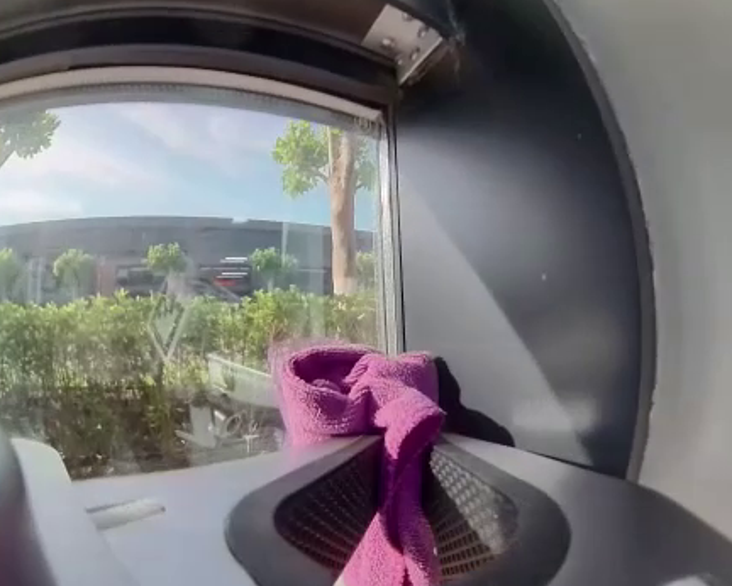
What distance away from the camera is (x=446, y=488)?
7.5cm

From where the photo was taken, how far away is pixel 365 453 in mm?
85

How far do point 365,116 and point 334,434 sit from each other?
19.0 cm

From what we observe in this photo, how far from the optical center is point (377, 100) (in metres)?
0.148

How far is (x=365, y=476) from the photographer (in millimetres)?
84

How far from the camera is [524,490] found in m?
0.051

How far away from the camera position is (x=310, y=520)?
61 millimetres

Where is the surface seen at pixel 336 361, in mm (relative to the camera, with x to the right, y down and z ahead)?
(-14, 30, 112)

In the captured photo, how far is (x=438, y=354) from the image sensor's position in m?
0.119

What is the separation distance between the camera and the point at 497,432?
8.8cm

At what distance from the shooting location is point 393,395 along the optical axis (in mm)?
97

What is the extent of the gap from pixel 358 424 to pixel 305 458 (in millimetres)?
26

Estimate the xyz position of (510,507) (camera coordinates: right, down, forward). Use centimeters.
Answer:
(3.6, 5.7, 4.8)

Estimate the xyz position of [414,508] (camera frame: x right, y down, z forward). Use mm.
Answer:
(17, 92, 86)

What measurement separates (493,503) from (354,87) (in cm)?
21.4
